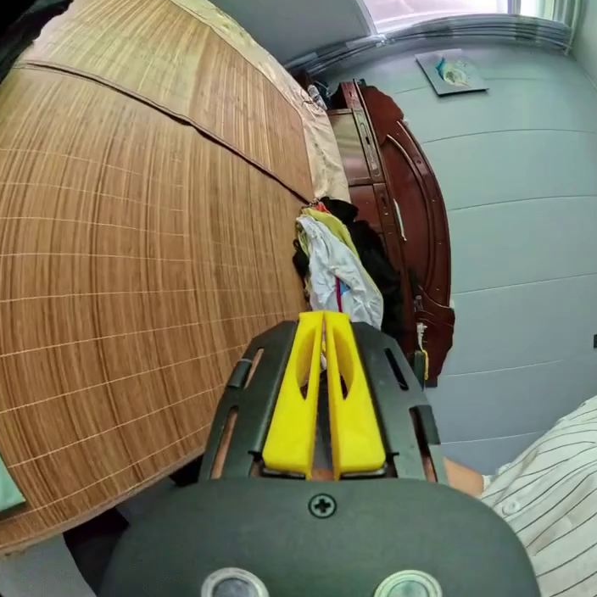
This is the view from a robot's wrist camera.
| the spot at pixel (x=482, y=206) camera range (centimetres) | 131 |
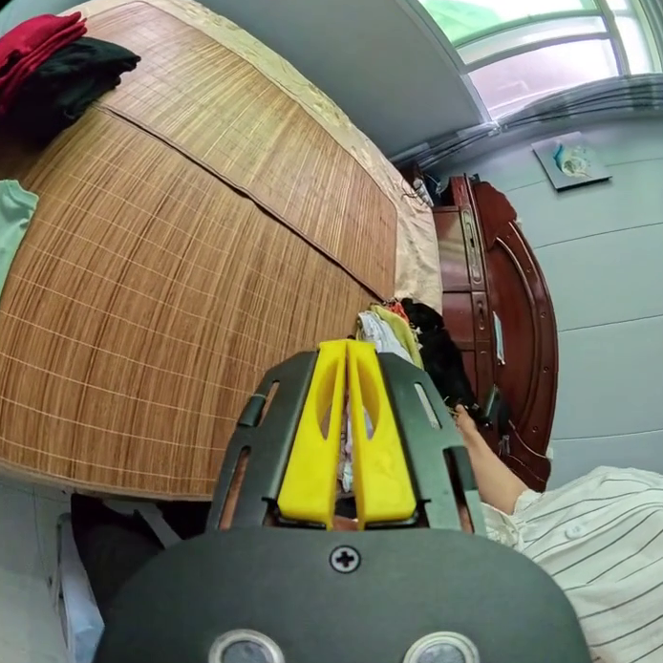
| the spot at pixel (x=560, y=190) camera range (centimetres) | 145 |
